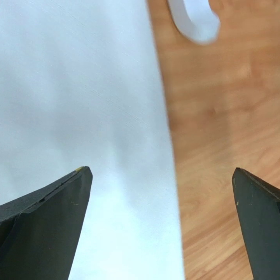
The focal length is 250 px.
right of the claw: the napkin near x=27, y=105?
no
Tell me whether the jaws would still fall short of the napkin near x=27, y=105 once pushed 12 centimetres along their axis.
no
